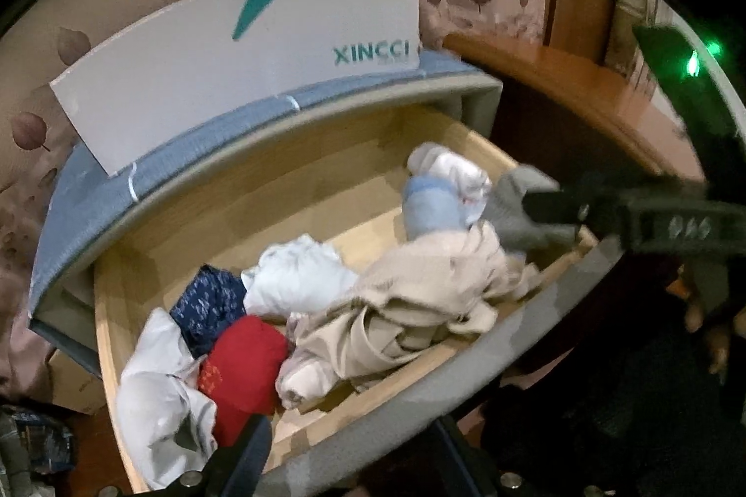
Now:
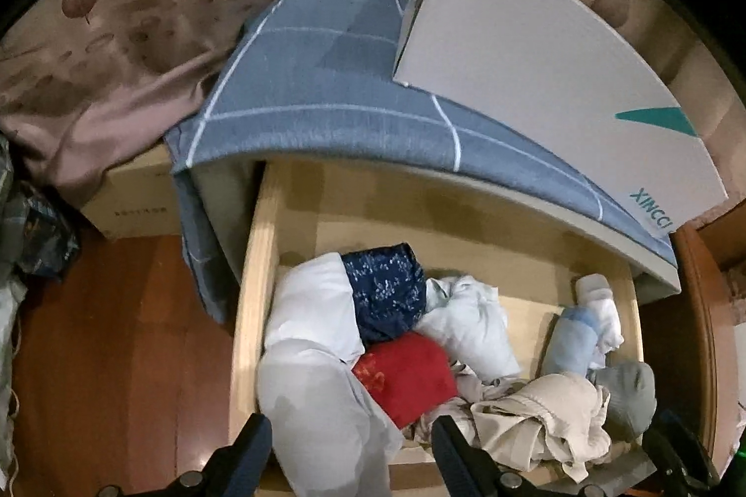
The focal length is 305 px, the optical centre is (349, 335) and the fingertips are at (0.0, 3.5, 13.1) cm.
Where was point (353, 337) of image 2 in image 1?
[176, 354]
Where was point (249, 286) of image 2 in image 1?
[102, 365]
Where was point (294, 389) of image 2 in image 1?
[125, 412]
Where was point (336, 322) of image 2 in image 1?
[158, 351]
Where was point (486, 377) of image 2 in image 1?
[320, 310]
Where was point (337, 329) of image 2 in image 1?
[159, 356]
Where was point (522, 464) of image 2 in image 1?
[372, 357]
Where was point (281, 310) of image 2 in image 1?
[123, 368]
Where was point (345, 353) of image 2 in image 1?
[170, 368]
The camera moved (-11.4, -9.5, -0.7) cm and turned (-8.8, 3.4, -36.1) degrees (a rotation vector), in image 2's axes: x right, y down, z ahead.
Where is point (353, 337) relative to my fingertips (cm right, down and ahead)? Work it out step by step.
Same point in image 1: (176, 354)
Lens distortion: too large to triangulate
Depth by eye ≈ 19.0 cm
Right of the camera = (x - centre x) · depth / focal length = (353 - 349) · 19.0 / 305 = 0.2 cm
Down from the camera = (y - centre y) · depth / focal length = (337 - 335) · 19.0 / 305 = 0.1 cm
Offset = (right, down, depth) - fingertips = (0.2, 0.1, 19.0) - (0.0, 3.5, 13.1) = (0.2, -3.4, 5.9) cm
Would the fingertips close on that exact spot? no
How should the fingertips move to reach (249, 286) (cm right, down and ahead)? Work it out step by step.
Same point in image 1: (102, 365)
Lens distortion: too large to triangulate
Depth by eye ≈ 16.8 cm
Right of the camera ≈ -5.8 cm
Down from the camera ≈ -2.8 cm
Offset = (right, down, depth) - fingertips = (-5.8, -2.8, 16.8) - (0.0, 3.5, 13.1) = (-5.8, -6.3, 3.7) cm
Would the fingertips close on that exact spot? no
